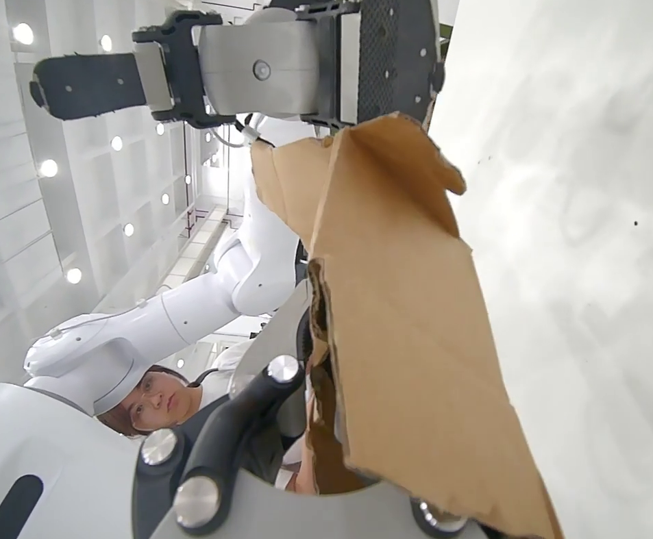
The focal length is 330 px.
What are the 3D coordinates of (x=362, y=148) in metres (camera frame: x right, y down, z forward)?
(0.011, -0.038, 0.103)

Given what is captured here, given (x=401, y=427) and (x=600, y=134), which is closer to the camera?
(x=401, y=427)

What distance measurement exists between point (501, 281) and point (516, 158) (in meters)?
0.132

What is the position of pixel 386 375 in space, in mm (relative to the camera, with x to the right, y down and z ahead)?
(12, 21, 63)

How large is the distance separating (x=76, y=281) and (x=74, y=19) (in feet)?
11.094

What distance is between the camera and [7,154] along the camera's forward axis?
3.583 meters

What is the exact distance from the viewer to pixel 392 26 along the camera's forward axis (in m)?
0.106

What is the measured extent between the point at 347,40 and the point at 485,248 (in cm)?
31.8

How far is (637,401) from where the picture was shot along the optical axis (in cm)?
19.6

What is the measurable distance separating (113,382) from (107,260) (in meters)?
5.568

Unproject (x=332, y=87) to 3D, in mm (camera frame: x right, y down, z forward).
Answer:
(2, -84, 150)

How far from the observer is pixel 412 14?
98 millimetres

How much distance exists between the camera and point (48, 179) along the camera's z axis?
162.59 inches

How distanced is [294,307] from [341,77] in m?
0.104

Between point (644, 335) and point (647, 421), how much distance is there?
0.056 m

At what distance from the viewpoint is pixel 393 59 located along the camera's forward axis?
113mm

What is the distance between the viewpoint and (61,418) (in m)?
0.321

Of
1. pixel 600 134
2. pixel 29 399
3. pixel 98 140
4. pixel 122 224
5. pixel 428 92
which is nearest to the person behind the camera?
pixel 428 92

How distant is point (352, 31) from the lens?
5.00 inches

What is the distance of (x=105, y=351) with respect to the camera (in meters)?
0.444

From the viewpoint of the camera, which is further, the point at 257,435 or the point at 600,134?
the point at 600,134

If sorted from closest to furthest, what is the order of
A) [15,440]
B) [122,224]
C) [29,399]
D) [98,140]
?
[15,440] → [29,399] → [98,140] → [122,224]
